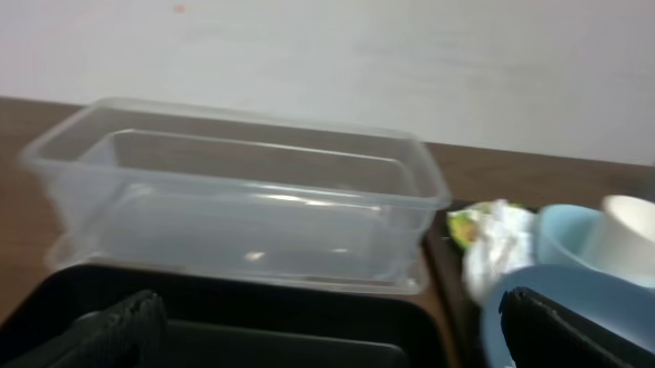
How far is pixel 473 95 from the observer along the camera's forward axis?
606 mm

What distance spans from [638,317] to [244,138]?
38.5 centimetres

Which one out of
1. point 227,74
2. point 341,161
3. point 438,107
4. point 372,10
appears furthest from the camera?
point 438,107

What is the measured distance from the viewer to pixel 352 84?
59.1 cm

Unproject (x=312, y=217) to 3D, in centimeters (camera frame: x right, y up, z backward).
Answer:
(-1.2, -2.7, -29.6)

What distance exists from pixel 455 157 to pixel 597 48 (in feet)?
0.935

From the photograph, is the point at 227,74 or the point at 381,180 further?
the point at 227,74

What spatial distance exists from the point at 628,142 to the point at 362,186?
0.588m

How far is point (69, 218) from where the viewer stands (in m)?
0.293

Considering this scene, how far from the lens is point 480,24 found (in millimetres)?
550

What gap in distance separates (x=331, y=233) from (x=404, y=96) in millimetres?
372

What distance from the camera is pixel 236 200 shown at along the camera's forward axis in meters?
0.284

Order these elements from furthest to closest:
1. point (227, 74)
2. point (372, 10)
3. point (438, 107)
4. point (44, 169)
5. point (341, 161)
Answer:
point (438, 107) > point (227, 74) > point (372, 10) > point (341, 161) > point (44, 169)

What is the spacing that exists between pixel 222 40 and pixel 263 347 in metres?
0.454

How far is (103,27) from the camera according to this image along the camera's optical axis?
1.763 feet

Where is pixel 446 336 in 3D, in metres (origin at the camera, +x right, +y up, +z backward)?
(0.098, -0.125, -0.297)

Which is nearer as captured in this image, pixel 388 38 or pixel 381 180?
pixel 381 180

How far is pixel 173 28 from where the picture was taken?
540mm

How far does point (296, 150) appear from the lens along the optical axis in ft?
1.248

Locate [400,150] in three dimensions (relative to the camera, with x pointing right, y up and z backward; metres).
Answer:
(0.074, 0.034, -0.367)

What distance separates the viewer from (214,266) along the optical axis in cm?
32.3

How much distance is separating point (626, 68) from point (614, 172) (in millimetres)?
178

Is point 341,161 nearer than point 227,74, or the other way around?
point 341,161
